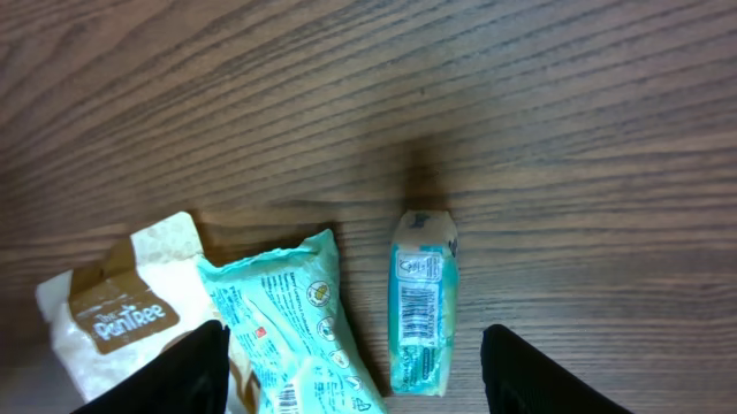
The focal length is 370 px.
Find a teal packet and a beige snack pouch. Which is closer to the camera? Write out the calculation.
Teal packet: at (423, 274), depth ≈ 14.9 cm
Beige snack pouch: at (121, 305), depth ≈ 23.8 cm
Depths: 14.9 < 23.8
Closer: teal packet
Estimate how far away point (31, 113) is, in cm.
23.4
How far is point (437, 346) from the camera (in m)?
0.160
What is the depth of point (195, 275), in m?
0.221
